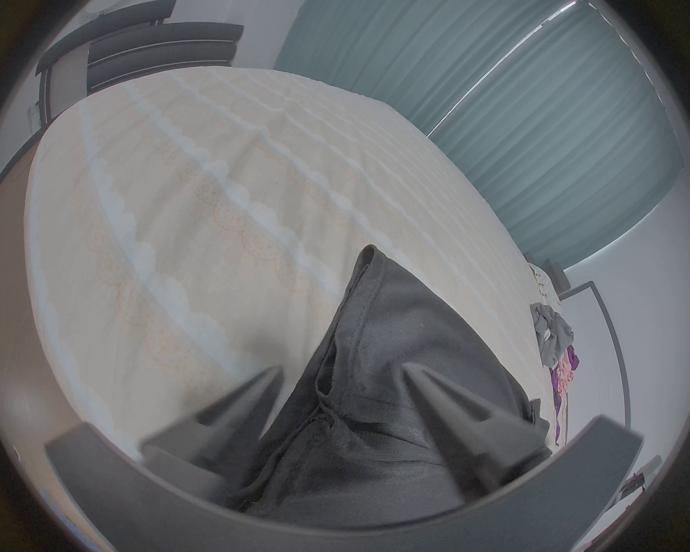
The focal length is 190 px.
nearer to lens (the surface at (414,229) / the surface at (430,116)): the surface at (414,229)
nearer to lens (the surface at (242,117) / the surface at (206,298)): the surface at (206,298)
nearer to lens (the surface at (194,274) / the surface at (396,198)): the surface at (194,274)
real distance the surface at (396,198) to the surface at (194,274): 24.1cm
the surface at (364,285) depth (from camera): 13.9cm
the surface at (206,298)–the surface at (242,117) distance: 22.3cm
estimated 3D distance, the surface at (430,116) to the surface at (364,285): 165.2cm
